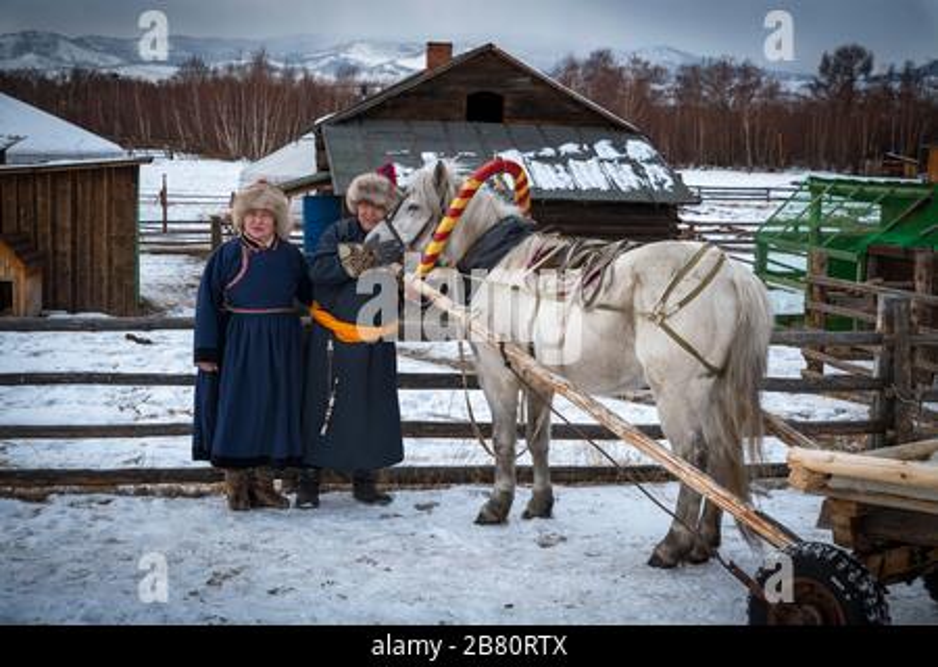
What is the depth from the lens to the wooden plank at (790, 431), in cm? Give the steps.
Opposite edges: (762, 410), (817, 448)
Actual size across the view: about 36.0 cm
Size in pixels = sqrt((817 - 762)^2 + (448 - 410)^2) = 67 px
Focal length: about 890 px
Distance = focal length * actual size / size in pixels = 890 * 36.0 / 67 = 478.2 cm
